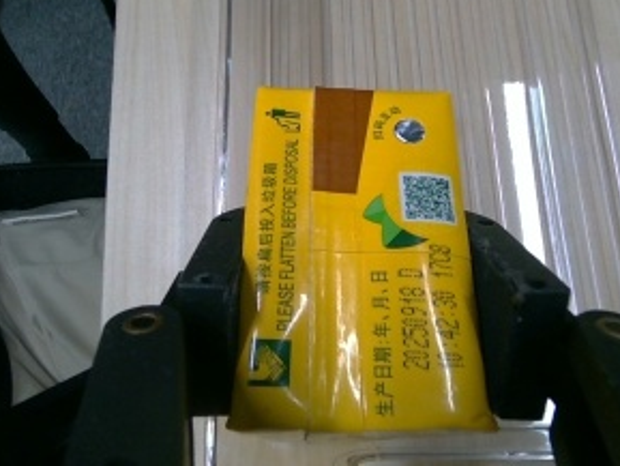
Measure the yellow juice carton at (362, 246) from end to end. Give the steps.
Physical span ≈ 5.6 cm
Edge pixels: (362, 91), (362, 430)
Span in the image = 430 - 91 = 339 px
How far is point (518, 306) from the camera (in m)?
0.062
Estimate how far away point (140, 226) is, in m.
0.208
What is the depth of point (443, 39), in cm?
22.3
